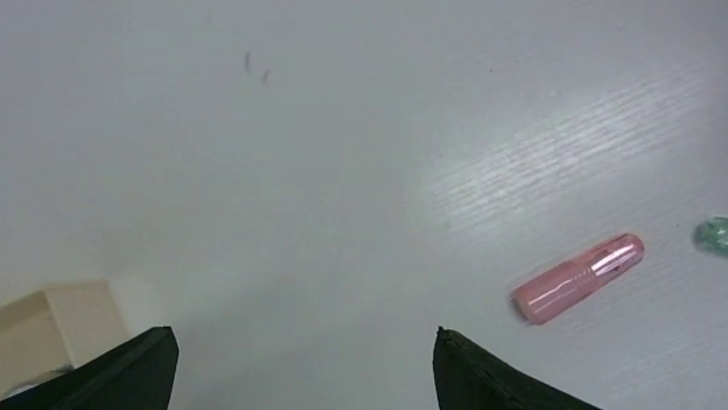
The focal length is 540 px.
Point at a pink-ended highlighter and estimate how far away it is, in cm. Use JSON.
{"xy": [547, 295], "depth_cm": 34.0}
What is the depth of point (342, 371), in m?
0.37
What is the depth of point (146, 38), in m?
0.37
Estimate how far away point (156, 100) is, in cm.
37.6
